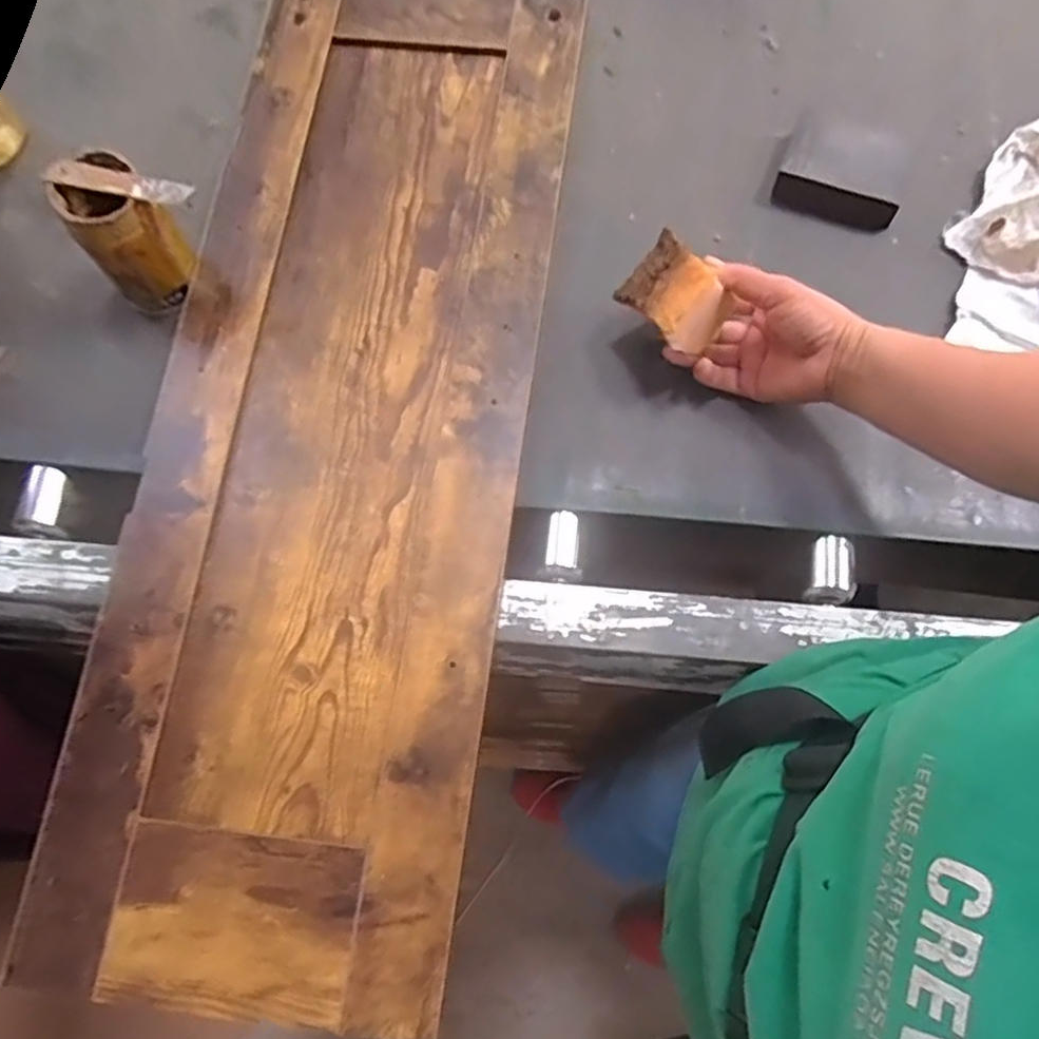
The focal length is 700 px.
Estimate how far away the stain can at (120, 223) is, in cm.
51.9
